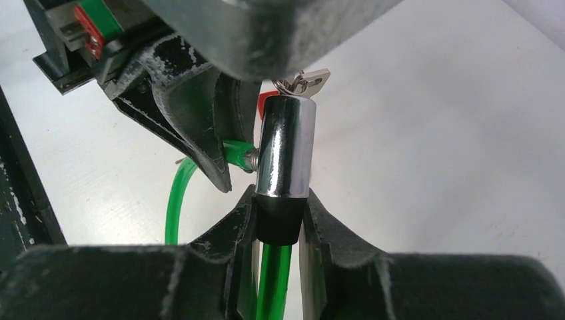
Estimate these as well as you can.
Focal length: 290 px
I'm wondering whether the chrome cylinder is less wide than 1.9 inches. Return a boolean. True
